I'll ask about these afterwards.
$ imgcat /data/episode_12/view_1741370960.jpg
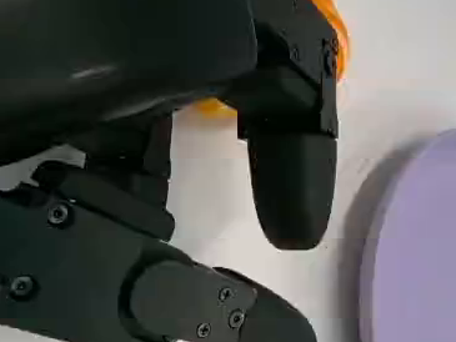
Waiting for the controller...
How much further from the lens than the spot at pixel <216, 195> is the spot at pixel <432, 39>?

89mm

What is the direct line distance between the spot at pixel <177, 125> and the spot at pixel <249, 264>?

66mm

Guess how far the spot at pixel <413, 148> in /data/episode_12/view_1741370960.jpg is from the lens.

273mm

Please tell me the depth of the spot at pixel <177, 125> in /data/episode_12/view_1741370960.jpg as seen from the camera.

205mm

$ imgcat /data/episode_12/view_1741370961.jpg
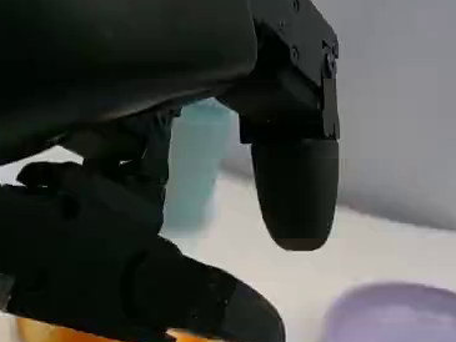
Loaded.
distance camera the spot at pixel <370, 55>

508mm

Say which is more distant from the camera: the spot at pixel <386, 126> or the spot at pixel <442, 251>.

the spot at pixel <386, 126>

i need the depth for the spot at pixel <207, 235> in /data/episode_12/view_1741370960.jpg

203mm

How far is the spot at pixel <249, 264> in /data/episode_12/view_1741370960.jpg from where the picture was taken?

210mm

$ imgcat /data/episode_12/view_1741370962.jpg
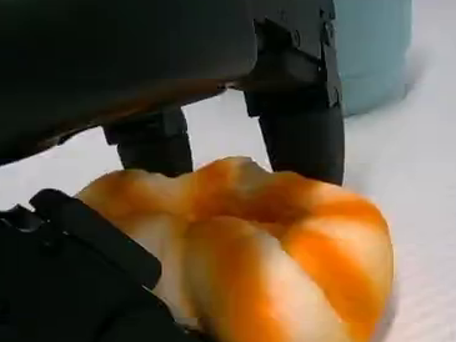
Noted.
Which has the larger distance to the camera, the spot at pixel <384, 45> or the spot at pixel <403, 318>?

the spot at pixel <384, 45>

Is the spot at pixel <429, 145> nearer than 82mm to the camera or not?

no

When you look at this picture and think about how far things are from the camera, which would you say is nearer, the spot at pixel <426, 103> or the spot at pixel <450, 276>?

the spot at pixel <450, 276>

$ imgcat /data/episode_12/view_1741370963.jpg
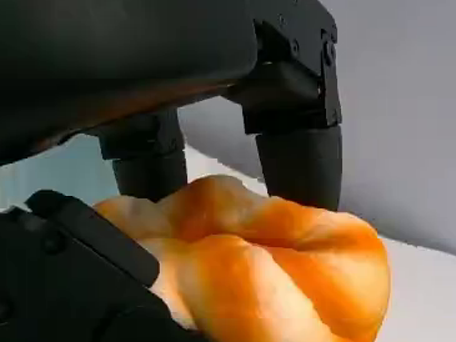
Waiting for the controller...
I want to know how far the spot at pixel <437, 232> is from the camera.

459mm

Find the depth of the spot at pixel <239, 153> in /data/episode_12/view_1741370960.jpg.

217mm

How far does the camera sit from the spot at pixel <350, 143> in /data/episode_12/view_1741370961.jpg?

544mm

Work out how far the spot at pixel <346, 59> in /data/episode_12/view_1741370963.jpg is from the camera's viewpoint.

397mm

